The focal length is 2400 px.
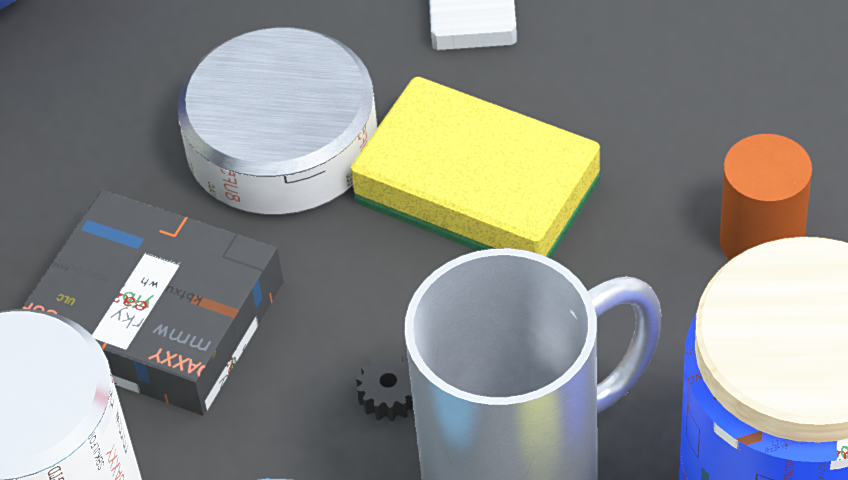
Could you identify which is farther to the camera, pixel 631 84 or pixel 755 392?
pixel 631 84

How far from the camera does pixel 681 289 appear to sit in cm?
100.0

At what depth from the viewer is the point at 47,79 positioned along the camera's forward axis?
1095 millimetres

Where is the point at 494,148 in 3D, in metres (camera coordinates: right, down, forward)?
(0.030, -0.039, 1.020)

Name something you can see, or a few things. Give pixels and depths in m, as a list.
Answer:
- gear (379, 390): 0.966 m
- sponge (475, 171): 1.013 m

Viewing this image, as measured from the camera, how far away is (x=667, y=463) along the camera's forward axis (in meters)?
0.948

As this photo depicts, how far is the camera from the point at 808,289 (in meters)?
0.837

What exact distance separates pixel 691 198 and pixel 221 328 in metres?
0.213

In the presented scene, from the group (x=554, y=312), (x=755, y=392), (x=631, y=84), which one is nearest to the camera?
(x=755, y=392)

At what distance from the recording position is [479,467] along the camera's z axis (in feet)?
2.867

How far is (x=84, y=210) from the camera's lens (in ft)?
3.431

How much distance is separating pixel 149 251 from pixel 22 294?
0.210 feet

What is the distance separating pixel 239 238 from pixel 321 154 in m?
0.051

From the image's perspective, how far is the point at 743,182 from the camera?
971 mm

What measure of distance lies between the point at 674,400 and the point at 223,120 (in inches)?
8.98

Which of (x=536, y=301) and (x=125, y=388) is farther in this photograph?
(x=125, y=388)

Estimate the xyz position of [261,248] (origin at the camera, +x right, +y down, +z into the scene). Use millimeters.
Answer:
(-67, 4, 994)

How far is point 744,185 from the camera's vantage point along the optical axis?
3.182 feet
